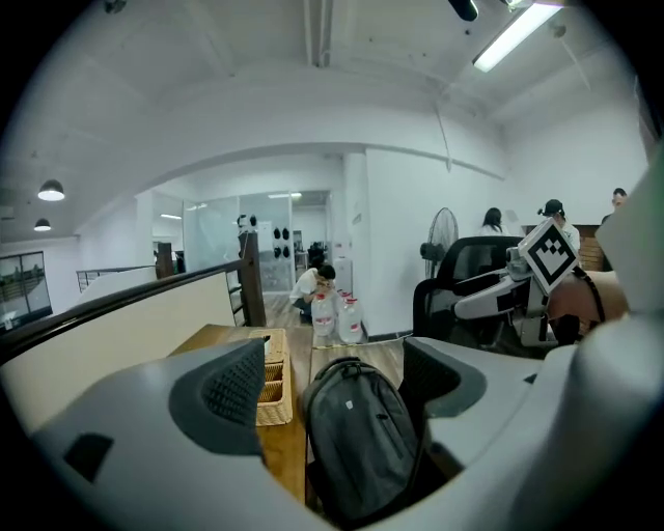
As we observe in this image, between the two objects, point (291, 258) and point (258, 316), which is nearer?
point (258, 316)

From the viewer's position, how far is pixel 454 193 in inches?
59.46

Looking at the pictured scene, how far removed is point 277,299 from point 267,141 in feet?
9.328

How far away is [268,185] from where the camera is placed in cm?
314.1

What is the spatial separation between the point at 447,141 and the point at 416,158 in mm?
582

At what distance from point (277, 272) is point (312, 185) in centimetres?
213.3

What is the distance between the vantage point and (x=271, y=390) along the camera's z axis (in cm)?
30.7

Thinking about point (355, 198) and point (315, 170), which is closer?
point (355, 198)

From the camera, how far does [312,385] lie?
351mm

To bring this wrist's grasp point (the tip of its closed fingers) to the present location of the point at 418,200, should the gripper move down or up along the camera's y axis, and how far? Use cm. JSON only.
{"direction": "up", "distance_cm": 73.2}

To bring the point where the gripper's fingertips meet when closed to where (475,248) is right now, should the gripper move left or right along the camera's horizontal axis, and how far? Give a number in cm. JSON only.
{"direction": "right", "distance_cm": 40.7}

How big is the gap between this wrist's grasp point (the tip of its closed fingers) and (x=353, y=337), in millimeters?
1805

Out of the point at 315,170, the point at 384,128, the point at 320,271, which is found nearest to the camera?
the point at 384,128

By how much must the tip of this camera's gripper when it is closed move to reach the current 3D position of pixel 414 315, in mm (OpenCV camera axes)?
(287, 138, 411)

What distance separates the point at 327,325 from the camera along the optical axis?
1890 mm

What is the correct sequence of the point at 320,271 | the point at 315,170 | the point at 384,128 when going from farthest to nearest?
the point at 315,170, the point at 320,271, the point at 384,128

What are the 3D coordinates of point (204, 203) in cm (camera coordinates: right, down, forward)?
(-317.1, -147.6, 308.0)

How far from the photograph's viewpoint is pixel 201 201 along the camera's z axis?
119.67 inches

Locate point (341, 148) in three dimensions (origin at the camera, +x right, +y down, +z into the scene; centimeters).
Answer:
(8.5, -121.7, 144.0)

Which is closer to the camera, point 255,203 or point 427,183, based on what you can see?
point 427,183

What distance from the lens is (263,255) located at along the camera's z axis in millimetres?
3420

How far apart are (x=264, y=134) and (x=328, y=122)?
672 mm

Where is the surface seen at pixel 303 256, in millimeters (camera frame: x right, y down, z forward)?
(-1308, -299, 6670)

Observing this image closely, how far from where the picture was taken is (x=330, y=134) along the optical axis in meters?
1.311

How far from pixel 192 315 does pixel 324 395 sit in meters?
0.741

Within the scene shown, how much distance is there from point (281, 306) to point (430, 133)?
3506mm

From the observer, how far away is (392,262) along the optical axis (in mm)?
1578
